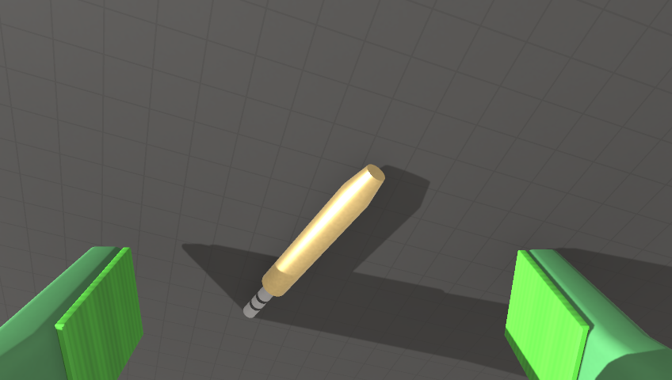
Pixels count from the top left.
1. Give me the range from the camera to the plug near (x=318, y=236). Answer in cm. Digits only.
10.1
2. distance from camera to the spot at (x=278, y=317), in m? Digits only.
0.130
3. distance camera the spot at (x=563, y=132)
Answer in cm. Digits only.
9.0
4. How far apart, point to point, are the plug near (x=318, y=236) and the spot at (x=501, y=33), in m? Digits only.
0.052
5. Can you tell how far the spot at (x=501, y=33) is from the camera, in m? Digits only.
0.078
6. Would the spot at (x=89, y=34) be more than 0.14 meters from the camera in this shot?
No.
